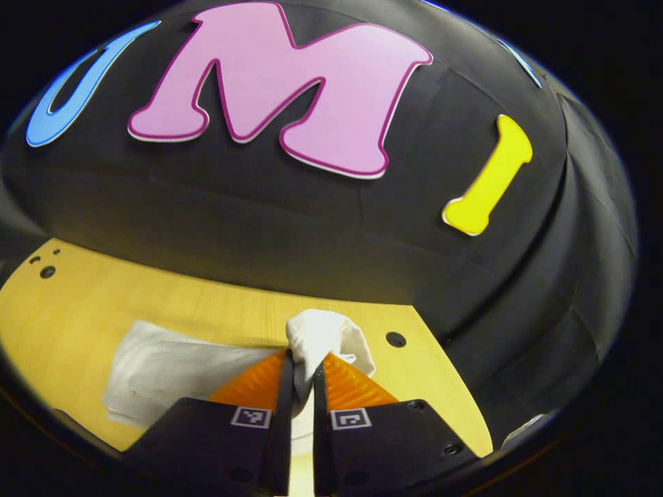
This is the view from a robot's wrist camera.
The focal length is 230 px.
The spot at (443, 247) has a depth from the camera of 0.439m.
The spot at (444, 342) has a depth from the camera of 0.666m.
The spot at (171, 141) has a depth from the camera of 0.183m.
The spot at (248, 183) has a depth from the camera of 0.259m.
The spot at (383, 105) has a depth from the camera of 0.223m.
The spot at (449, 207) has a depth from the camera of 0.370m.
